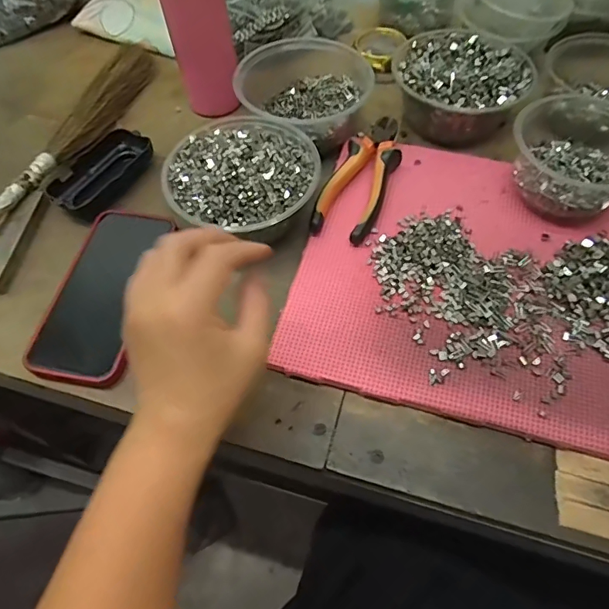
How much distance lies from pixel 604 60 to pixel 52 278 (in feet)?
2.192

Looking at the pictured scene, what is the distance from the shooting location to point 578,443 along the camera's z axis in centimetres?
32.9

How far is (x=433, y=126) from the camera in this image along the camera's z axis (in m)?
0.478

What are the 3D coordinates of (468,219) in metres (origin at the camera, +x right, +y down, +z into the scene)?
(0.151, -0.078, 0.434)

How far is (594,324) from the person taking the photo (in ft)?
1.211

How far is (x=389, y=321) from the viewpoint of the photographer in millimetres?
378

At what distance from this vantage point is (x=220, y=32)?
1.524 ft

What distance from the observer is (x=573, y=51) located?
61.3 cm

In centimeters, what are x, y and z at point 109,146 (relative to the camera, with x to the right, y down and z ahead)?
(-20.4, -16.5, 49.5)

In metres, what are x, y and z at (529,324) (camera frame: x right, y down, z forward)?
(0.177, 0.015, 0.371)

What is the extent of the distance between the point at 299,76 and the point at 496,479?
1.459 ft

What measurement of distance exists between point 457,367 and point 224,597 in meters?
0.777

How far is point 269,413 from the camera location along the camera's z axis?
361mm

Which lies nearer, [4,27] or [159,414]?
[159,414]

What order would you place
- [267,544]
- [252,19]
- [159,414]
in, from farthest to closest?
[267,544]
[252,19]
[159,414]

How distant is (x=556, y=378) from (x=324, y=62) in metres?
0.390

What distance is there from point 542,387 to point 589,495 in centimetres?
7.6

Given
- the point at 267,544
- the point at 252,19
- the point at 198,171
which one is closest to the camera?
the point at 198,171

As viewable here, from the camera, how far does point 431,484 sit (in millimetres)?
331

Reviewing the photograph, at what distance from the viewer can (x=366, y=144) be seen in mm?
453

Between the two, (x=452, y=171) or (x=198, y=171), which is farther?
(x=452, y=171)

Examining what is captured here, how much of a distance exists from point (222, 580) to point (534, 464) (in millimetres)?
771

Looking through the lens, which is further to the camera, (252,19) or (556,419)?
(252,19)
